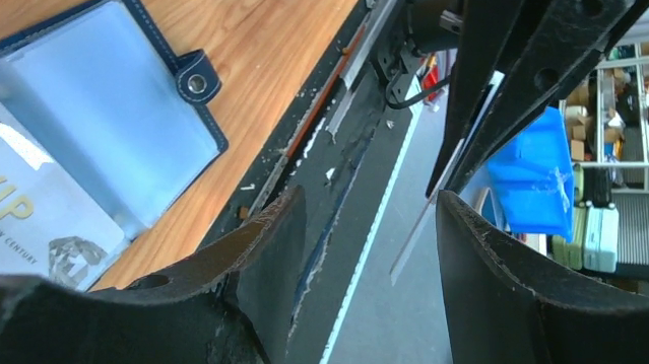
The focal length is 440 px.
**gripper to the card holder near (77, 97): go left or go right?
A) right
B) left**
B)

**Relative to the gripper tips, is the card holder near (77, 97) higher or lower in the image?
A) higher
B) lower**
A)

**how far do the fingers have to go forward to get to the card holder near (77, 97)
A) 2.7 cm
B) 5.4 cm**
B)

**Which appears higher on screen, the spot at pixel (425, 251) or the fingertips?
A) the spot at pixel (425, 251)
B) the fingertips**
B)

